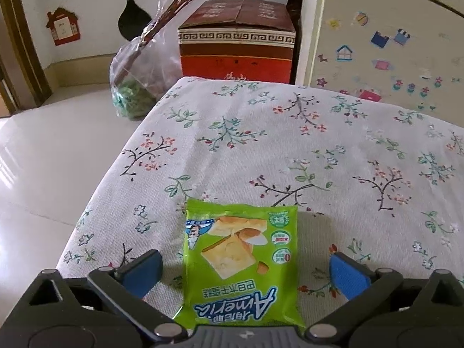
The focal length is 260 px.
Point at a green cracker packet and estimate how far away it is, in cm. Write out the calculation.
Location: (240, 275)
Edges: (183, 263), (297, 262)
Span in the image = sqrt((297 - 183)^2 + (263 - 262)^2) = 114 px
Real span ≈ 6.1 cm
Depth = focal length * real span / span in the image = 260 * 6.1 / 114 = 13.9 cm
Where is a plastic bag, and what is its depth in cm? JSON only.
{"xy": [146, 66], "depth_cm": 59.3}
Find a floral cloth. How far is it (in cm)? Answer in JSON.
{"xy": [395, 187], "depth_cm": 18.3}
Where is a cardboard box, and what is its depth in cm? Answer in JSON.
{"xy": [242, 39], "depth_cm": 38.8}
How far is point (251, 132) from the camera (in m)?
0.216
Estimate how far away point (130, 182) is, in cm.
18.2
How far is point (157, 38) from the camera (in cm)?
54.5
